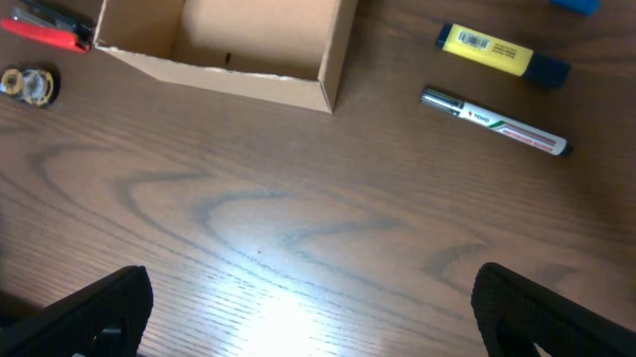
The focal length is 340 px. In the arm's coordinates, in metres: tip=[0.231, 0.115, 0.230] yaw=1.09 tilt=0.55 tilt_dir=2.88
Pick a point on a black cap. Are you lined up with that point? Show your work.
Black cap: at (547, 71)
Going straight down, the gripper lands at: (342, 227)
Error right in the picture ≈ 0.184 m
Error up in the picture ≈ 0.140 m
Picture right, in the arm's axes = (cos(yaw), sin(yaw)) = (cos(1.09), sin(1.09)) = (0.462, 0.887)
Picture up, in the arm's axes = (-sin(yaw), cos(yaw)) = (-0.887, 0.462)
Move = error right * picture right + error up * picture up = 0.184 * (0.462, 0.887) + 0.140 * (-0.887, 0.462) = (-0.039, 0.228) m
New position = tip + move = (0.231, 0.115) + (-0.039, 0.228) = (0.192, 0.343) m
Distance to move = sqrt((-0.039)^2 + 0.228^2) = 0.231 m
Lined up (within 0.02 m)? 0.231 >= 0.02, so no
